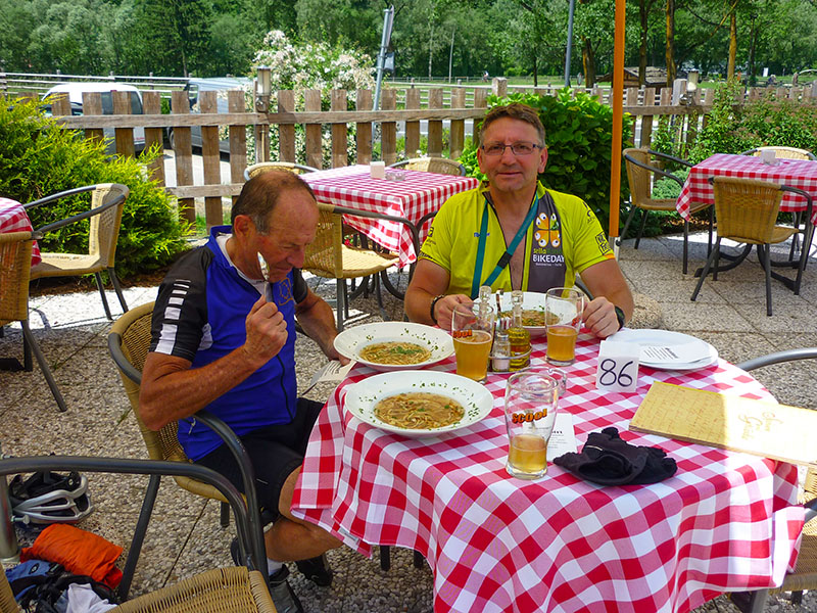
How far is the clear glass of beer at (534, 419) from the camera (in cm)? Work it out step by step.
Endpoints: (534, 371), (523, 479)
Physical size: about 17.6 cm
Apparent size = sqrt((534 - 523)^2 + (479 - 371)^2) = 109 px
Focal length: about 780 px
Distance from the camera = focal length * physical size / apparent size = 780 * 17.6 / 109 = 125.9 cm
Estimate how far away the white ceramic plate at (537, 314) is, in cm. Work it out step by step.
Endpoints: (497, 304), (585, 298)
Physical size: about 22.1 cm
Apparent size = sqrt((585 - 497)^2 + (304 - 298)^2) = 88 px
Distance from the camera = focal length * physical size / apparent size = 780 * 22.1 / 88 = 195.9 cm
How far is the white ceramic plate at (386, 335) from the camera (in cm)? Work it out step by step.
Endpoints: (335, 349), (453, 343)
Physical size: about 26.2 cm
Apparent size = sqrt((453 - 335)^2 + (349 - 343)^2) = 118 px
Distance from the camera = focal length * physical size / apparent size = 780 * 26.2 / 118 = 173.2 cm
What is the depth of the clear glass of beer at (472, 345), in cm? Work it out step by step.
Endpoints: (477, 300), (471, 379)
Physical size: about 16.3 cm
Apparent size = sqrt((477 - 471)^2 + (379 - 300)^2) = 79 px
Distance from the camera = focal length * physical size / apparent size = 780 * 16.3 / 79 = 160.9 cm
